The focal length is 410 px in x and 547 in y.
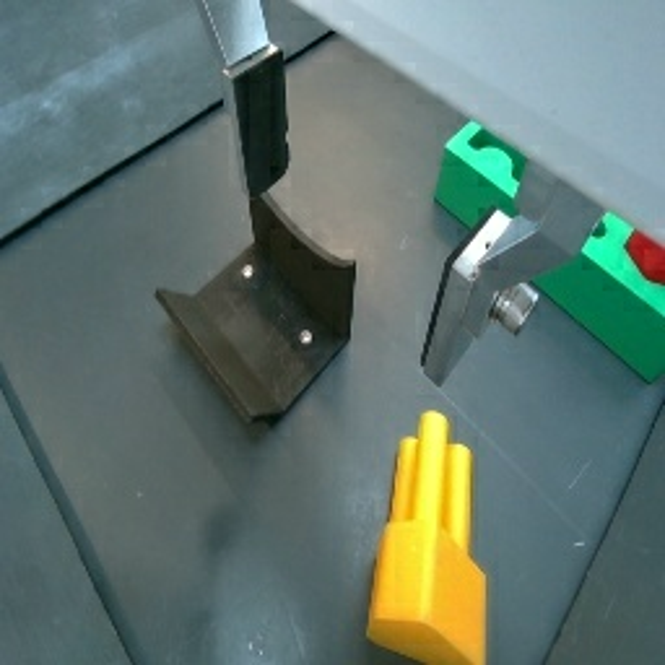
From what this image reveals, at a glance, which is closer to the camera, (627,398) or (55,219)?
(627,398)

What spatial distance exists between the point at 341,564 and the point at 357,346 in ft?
0.43

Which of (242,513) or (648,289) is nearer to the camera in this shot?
(242,513)

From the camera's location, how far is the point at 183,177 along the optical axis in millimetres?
434

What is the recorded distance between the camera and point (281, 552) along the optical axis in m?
0.27

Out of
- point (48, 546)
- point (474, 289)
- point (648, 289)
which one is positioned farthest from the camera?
point (648, 289)

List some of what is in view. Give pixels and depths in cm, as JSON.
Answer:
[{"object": "fixture", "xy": [266, 320], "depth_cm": 34.6}, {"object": "board", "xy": [596, 294], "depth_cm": 33.4}]

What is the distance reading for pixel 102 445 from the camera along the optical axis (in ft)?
1.00

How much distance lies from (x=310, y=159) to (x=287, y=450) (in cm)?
25.7

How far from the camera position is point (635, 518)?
268 millimetres

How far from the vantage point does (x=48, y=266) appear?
0.38 meters

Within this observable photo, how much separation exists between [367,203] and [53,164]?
12.54 inches

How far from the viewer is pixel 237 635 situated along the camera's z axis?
0.25 m

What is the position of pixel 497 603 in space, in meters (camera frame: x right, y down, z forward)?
(0.112, 0.132, 0.260)

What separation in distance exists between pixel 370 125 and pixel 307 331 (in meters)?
0.24

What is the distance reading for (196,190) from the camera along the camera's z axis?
0.42 meters

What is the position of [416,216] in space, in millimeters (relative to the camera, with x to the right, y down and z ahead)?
(94, -89, 414)

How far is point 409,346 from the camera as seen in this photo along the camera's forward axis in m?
0.34
